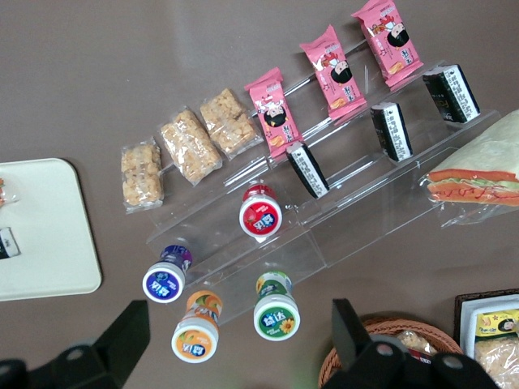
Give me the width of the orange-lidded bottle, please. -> Approx. 48 millimeters.
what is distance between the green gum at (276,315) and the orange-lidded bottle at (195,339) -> Approx. 102 millimeters.
